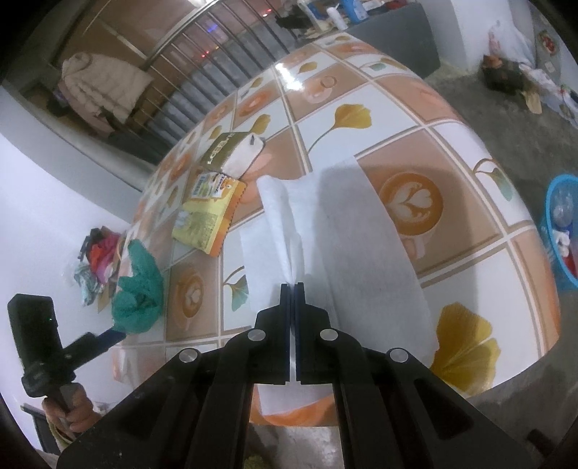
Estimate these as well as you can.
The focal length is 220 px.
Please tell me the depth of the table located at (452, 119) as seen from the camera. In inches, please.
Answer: 4.9 inches
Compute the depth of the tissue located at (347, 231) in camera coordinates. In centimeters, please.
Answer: 13.1 centimeters
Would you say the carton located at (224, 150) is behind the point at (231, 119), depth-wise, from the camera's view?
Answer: no
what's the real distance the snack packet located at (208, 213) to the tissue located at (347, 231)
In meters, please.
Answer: 0.142 meters
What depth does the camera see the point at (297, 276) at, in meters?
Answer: 0.128 meters
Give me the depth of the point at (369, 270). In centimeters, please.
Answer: 11.5 centimeters
